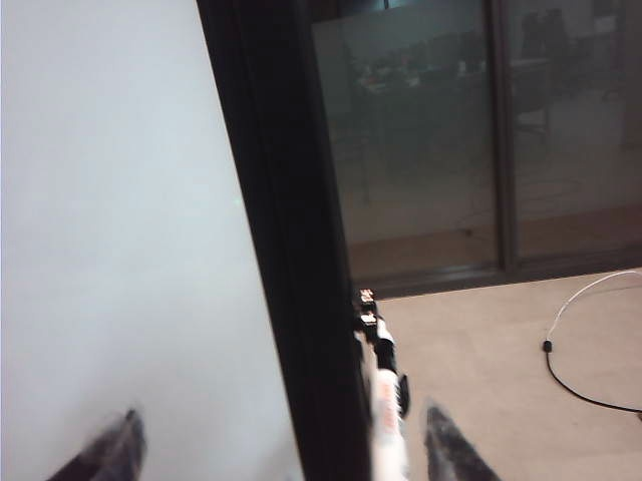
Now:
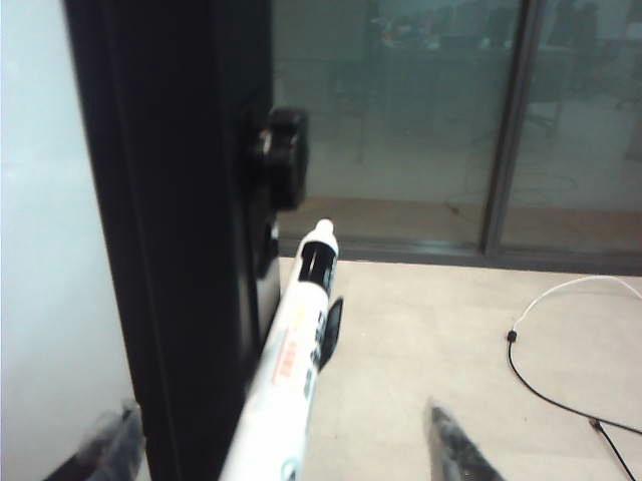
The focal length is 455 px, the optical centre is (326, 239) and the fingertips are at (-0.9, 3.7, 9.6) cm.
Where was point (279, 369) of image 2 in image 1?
[386, 423]
